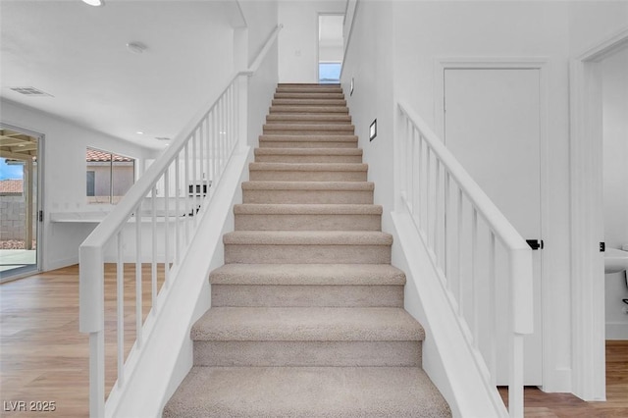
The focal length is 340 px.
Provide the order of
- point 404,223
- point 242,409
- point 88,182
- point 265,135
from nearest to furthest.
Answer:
point 242,409 → point 404,223 → point 265,135 → point 88,182

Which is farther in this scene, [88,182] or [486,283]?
[88,182]

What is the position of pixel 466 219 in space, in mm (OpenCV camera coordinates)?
(942, 64, 2107)

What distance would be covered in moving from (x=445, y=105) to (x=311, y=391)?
1.82 metres

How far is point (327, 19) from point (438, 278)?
312 inches

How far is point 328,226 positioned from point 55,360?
2.05 metres

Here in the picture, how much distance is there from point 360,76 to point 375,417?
3047 millimetres

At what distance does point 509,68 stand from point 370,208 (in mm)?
1246

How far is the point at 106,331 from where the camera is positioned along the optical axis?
2.77 m

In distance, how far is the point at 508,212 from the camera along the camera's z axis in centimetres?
216

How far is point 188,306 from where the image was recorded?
60.7 inches

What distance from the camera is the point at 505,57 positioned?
2.15m

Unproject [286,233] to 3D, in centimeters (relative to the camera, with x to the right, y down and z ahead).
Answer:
(-18, 15, 216)

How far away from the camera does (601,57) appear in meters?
2.03

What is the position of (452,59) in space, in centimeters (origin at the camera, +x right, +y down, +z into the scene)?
(87, -94, 215)

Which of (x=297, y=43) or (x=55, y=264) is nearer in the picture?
(x=55, y=264)

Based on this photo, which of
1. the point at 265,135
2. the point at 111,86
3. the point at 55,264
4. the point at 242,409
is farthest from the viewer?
the point at 55,264

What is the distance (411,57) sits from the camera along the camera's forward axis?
2.14 m

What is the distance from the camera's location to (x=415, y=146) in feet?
6.50

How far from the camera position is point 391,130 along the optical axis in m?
2.11

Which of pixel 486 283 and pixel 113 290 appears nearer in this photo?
pixel 486 283

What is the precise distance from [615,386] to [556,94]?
6.32 feet

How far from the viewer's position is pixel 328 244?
209 centimetres
